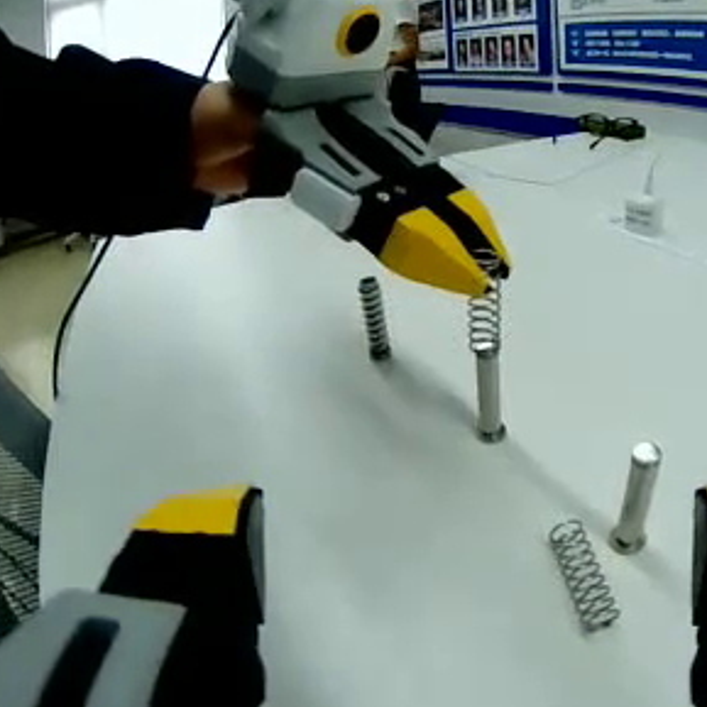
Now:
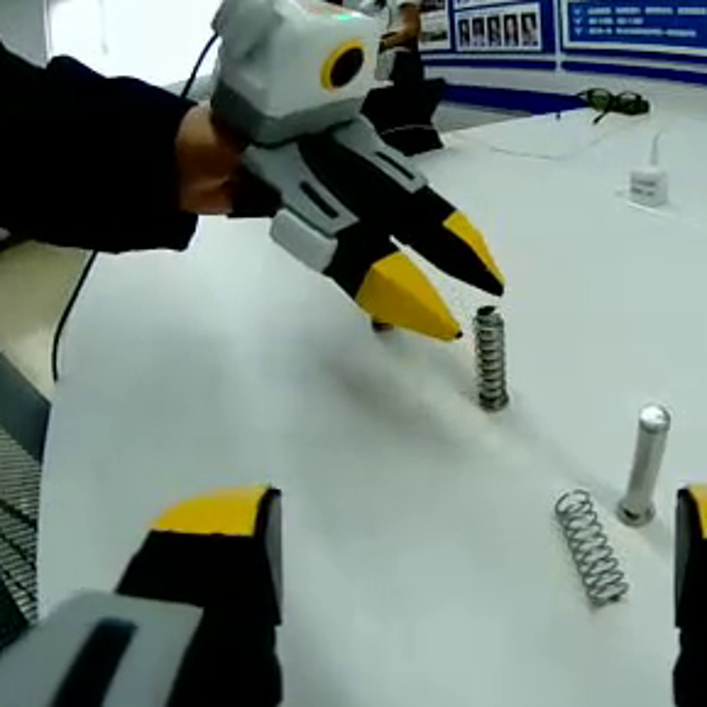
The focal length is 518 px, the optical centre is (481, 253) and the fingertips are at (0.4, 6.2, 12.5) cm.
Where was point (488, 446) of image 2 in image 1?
[483, 476]
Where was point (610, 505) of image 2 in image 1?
[603, 534]
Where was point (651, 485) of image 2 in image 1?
[643, 516]
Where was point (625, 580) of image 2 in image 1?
[617, 606]
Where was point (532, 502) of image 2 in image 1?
[526, 531]
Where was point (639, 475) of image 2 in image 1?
[631, 507]
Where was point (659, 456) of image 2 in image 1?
[650, 489]
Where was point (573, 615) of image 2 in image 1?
[565, 639]
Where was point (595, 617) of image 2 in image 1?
[587, 642]
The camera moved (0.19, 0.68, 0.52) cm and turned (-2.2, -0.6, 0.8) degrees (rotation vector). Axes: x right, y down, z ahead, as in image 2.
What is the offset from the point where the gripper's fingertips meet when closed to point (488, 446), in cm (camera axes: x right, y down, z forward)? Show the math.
Same point in image 1: (483, 476)
Lens distortion: too large to triangulate
Estimated depth ≈ 24.0 cm
Right of the camera ≈ 0.3 cm
Down from the camera ≈ 9.4 cm
Offset = (right, down, depth) − fingertips = (0.3, 9.4, 24.0) − (0.4, 6.2, 12.5) = (-0.1, 3.2, 11.5) cm
Between the fingers? no
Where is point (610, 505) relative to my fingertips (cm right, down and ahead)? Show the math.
Same point in image 1: (603, 534)
Lens distortion: too large to triangulate
Estimated depth ≈ 20.0 cm
Right of the camera ≈ 5.6 cm
Down from the camera ≈ 10.9 cm
Offset = (right, down, depth) − fingertips = (5.6, 10.9, 20.0) − (0.4, 6.2, 12.5) = (5.2, 4.7, 7.5) cm
Between the fingers? no
